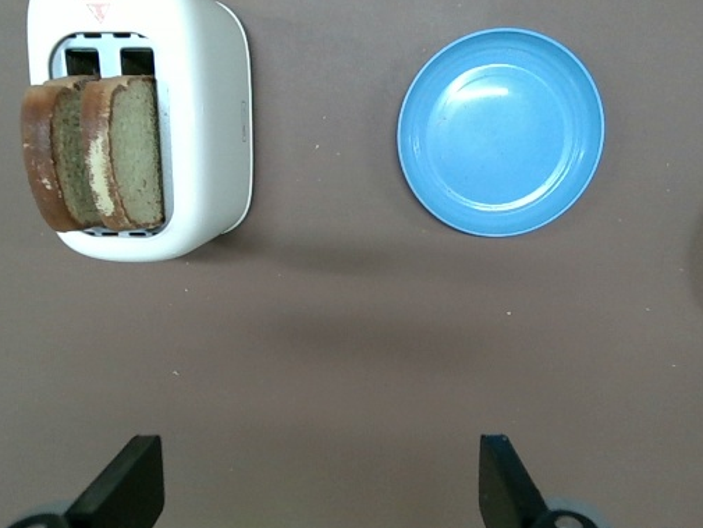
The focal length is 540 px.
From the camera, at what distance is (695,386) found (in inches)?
23.36

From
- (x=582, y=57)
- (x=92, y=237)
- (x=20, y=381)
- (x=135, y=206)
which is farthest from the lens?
(x=20, y=381)

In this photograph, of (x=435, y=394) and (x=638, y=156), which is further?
(x=435, y=394)

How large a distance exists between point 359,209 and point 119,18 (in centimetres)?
28.2

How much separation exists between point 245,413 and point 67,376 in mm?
213

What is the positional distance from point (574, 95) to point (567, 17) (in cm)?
7.6

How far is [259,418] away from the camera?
63.3cm

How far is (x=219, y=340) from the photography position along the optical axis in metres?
0.612

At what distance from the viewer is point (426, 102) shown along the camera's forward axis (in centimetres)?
52.2

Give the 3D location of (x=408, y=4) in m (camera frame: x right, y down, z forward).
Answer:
(0.055, -0.252, 0.512)

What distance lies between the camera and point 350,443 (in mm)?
635

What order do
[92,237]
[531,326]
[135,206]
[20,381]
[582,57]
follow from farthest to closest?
[20,381] > [531,326] > [582,57] > [92,237] > [135,206]

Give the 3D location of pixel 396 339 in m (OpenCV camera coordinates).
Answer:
(0.049, 0.082, 0.599)

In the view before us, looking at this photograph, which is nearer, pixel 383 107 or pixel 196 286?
pixel 383 107

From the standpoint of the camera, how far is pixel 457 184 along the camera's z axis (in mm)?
544

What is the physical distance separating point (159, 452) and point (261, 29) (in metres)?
0.466

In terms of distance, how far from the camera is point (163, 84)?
0.388 m

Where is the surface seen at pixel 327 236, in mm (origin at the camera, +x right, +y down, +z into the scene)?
(-25, -30, 574)

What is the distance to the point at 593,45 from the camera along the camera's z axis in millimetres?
512

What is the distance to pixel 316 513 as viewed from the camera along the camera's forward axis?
661 mm

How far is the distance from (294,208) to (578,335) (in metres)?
0.336

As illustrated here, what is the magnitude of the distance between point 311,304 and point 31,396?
1.171ft

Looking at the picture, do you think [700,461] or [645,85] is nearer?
[645,85]
